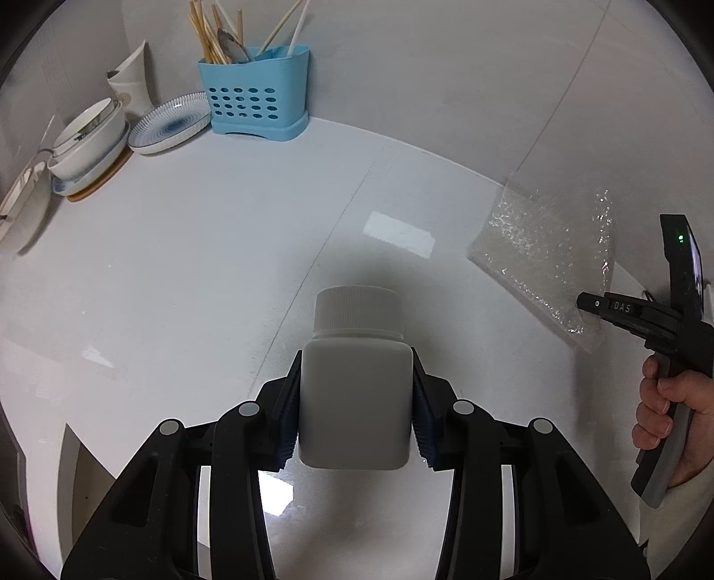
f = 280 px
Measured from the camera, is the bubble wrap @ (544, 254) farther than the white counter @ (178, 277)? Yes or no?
Yes.
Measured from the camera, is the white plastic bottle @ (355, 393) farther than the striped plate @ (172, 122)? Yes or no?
No.
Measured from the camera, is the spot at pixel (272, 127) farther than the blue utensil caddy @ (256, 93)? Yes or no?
Yes.
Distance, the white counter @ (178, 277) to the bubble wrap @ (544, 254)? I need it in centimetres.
Approx. 45.2 centimetres.
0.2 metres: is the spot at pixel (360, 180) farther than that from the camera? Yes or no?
Yes.
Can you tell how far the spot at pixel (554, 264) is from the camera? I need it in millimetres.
Approx. 306 millimetres.
